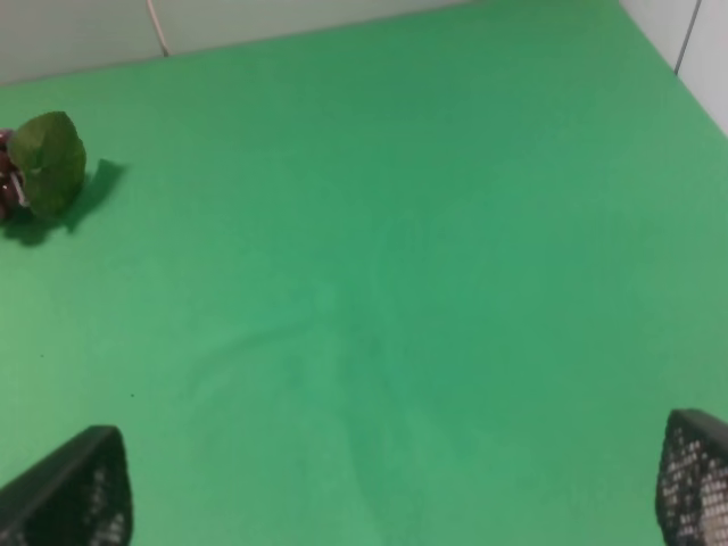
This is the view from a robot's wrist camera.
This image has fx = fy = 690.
the green leaf @ (49, 160) z distance from camera (inches)	19
camera-nearest of the point at (474, 24) and the point at (9, 298)	point at (9, 298)
camera range to the point at (666, 489) (inches)	4
which farther the point at (280, 347) or the point at (484, 521)	point at (280, 347)
